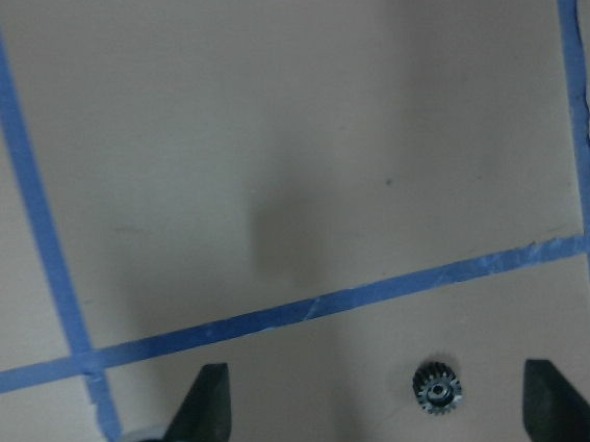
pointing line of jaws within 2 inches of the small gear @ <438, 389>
Yes.
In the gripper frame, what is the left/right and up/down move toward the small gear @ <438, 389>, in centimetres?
3.1 centimetres right, 2.6 centimetres down.
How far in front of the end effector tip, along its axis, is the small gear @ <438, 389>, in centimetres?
3.8 centimetres.
